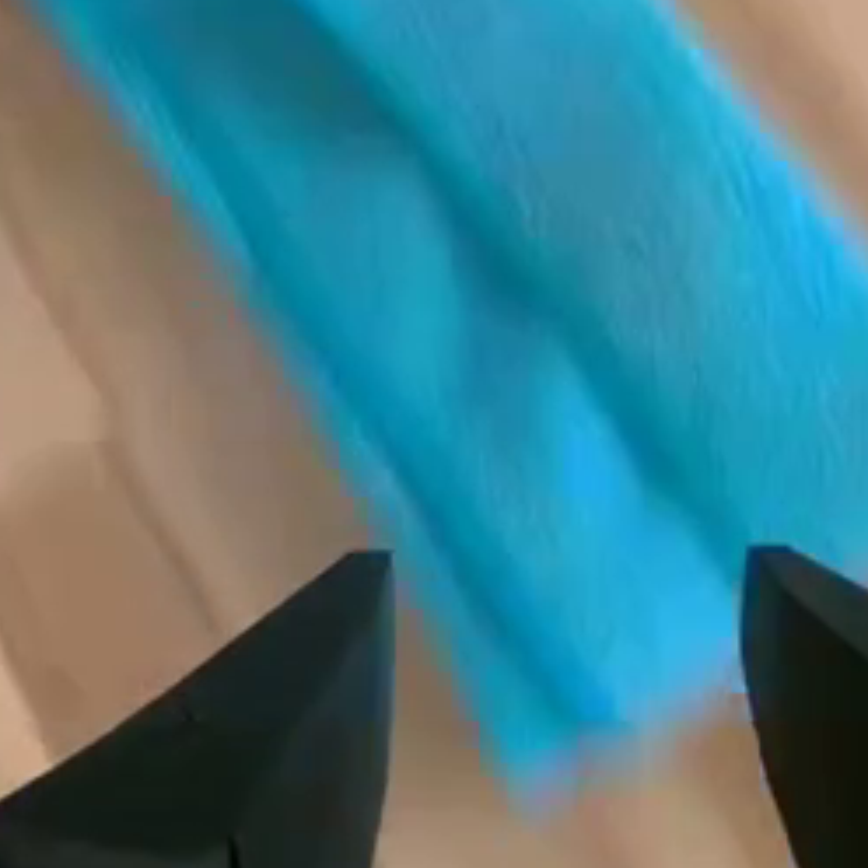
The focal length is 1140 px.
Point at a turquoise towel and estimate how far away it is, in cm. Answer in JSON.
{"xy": [635, 376], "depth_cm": 19.1}
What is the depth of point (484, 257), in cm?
20.1
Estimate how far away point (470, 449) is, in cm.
19.6
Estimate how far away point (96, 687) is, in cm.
20.8
